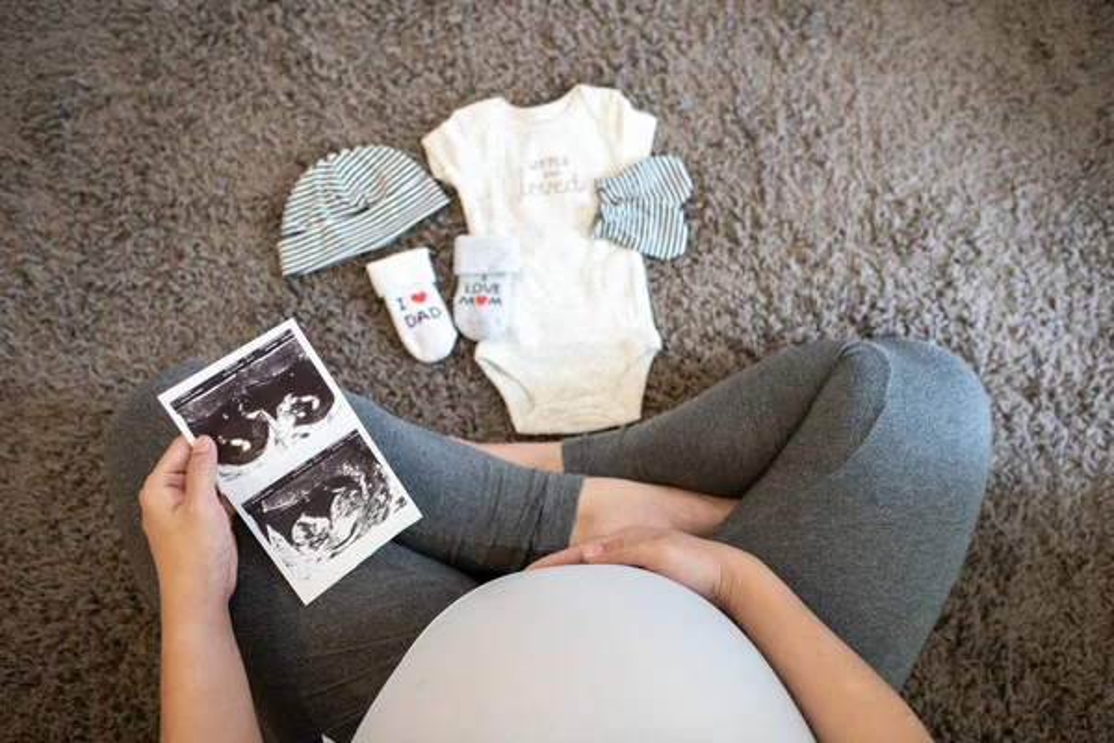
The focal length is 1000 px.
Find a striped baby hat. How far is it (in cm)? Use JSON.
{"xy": [353, 207], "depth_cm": 100.5}
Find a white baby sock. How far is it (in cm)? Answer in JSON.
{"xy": [414, 303], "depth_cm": 98.4}
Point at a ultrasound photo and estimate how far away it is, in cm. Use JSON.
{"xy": [292, 457], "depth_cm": 75.9}
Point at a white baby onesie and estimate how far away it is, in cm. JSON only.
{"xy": [563, 264], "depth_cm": 100.3}
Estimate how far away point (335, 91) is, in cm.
104.1
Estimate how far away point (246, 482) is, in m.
0.743
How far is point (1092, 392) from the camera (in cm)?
96.8
